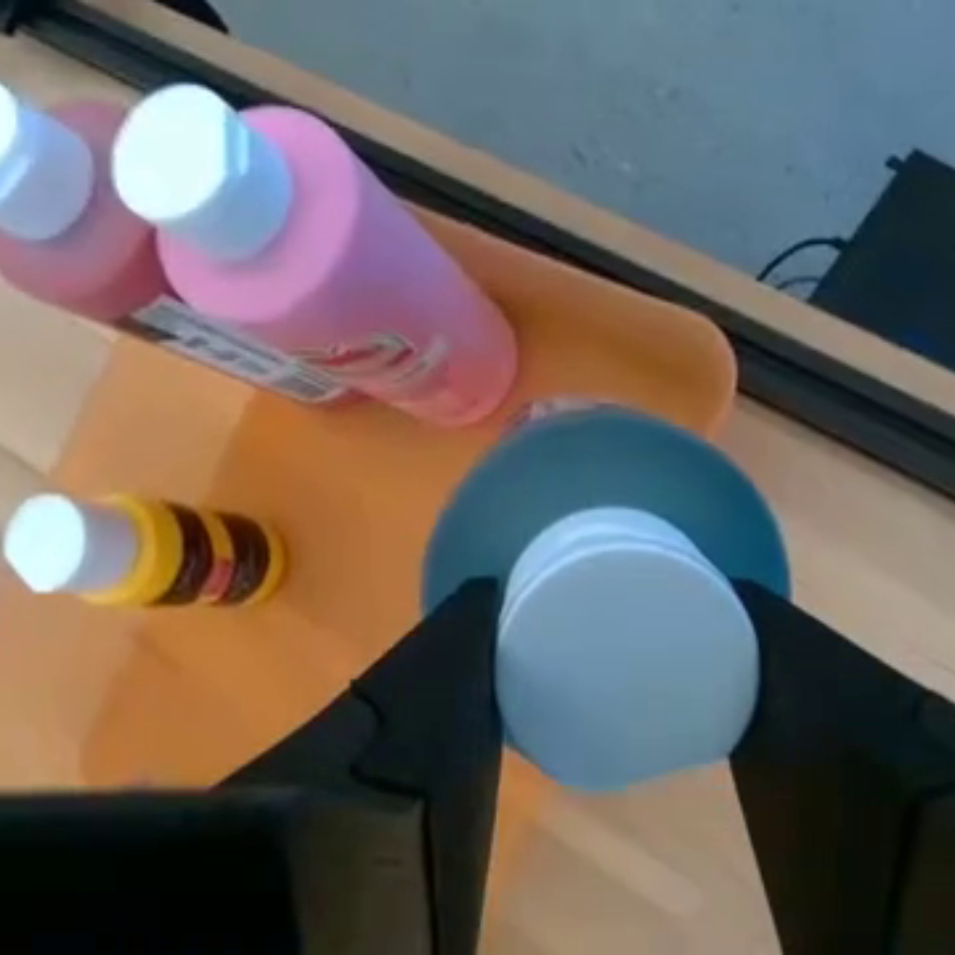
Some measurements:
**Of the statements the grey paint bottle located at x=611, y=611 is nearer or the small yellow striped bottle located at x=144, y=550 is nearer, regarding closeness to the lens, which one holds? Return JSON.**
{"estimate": "the grey paint bottle is nearer"}

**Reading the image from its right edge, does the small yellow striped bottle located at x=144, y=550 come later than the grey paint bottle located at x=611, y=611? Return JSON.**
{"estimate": "yes"}

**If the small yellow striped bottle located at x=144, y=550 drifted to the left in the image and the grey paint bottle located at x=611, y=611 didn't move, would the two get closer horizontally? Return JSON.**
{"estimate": "no"}

